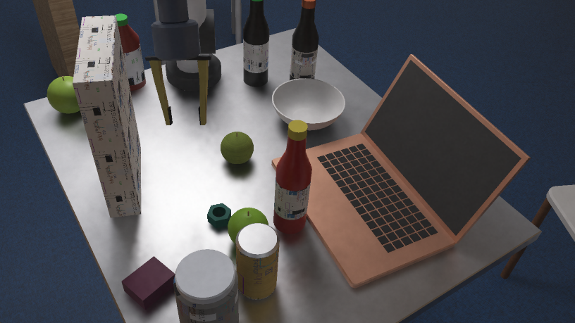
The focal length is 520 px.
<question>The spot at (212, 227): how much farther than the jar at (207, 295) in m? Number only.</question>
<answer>0.256</answer>
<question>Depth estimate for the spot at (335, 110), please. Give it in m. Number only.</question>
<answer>1.181</answer>
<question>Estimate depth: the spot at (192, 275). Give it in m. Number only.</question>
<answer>0.717</answer>
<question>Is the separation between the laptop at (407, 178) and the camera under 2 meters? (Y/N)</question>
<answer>Y</answer>
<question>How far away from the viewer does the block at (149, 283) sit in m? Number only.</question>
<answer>0.829</answer>
